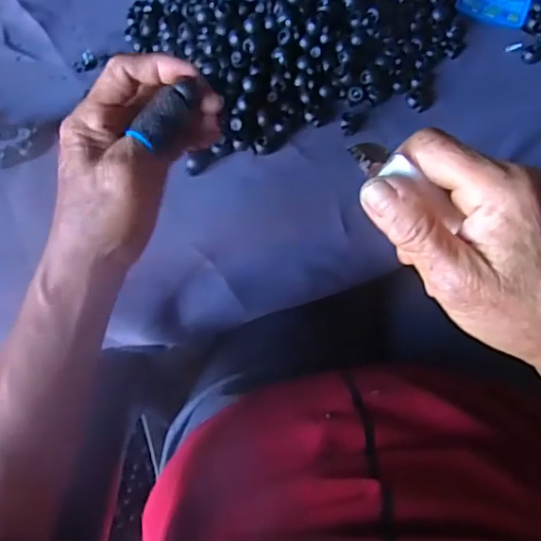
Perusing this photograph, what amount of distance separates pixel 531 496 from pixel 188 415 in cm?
28.8

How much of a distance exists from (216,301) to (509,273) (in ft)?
1.096

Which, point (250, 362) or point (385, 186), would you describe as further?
point (250, 362)

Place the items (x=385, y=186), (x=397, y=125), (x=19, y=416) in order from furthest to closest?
(x=397, y=125) > (x=19, y=416) > (x=385, y=186)

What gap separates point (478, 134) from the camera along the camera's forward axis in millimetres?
523

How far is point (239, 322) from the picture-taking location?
0.551 meters

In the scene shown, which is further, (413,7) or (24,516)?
(413,7)

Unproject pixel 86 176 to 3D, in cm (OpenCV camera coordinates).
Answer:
(-9.5, -5.0, 32.0)

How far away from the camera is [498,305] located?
0.777ft

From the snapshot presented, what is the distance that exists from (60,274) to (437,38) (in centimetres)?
38.4

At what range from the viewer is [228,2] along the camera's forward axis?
502 millimetres

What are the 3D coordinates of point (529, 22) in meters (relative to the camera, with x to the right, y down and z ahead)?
(0.239, -0.229, 0.529)

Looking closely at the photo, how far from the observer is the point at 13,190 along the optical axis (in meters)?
0.483

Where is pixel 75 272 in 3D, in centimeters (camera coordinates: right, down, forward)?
(-10.2, 0.0, 33.1)

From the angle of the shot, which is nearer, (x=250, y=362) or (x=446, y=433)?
(x=446, y=433)

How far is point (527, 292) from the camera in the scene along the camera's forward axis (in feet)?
0.768

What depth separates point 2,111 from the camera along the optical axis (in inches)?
20.04

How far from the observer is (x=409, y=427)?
37.2cm

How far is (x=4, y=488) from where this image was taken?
333 mm

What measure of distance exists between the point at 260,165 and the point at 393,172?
25.0cm

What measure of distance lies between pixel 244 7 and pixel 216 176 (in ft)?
0.501

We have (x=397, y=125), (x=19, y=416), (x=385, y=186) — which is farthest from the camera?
(x=397, y=125)

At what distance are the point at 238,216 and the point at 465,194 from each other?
28.6cm
